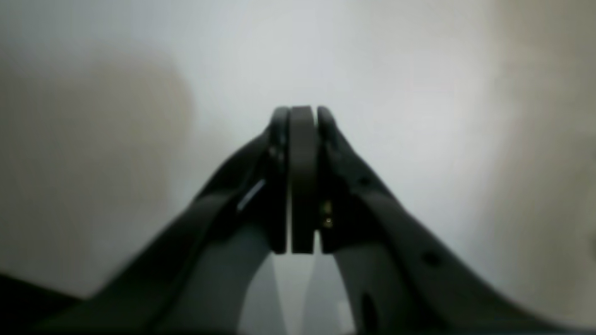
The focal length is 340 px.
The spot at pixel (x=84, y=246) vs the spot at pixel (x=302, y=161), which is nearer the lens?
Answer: The spot at pixel (x=302, y=161).
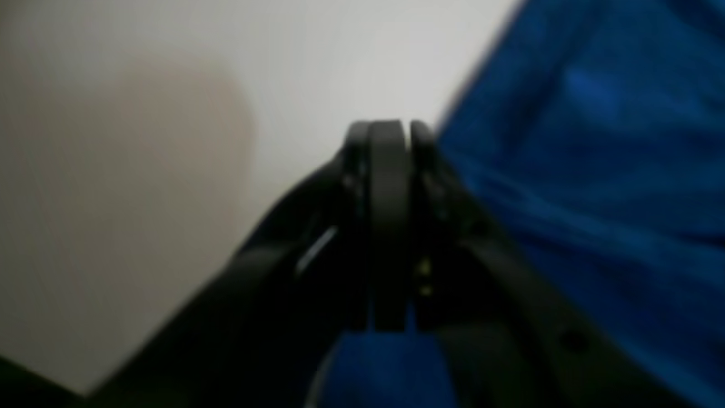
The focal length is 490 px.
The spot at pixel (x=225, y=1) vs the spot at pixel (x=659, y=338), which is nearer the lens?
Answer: The spot at pixel (x=659, y=338).
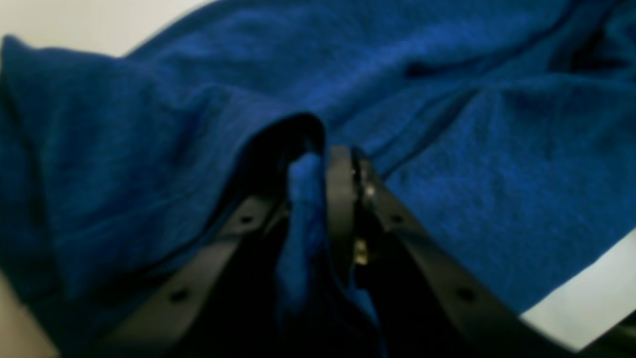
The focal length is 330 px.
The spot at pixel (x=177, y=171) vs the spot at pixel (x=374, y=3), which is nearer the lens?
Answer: The spot at pixel (x=177, y=171).
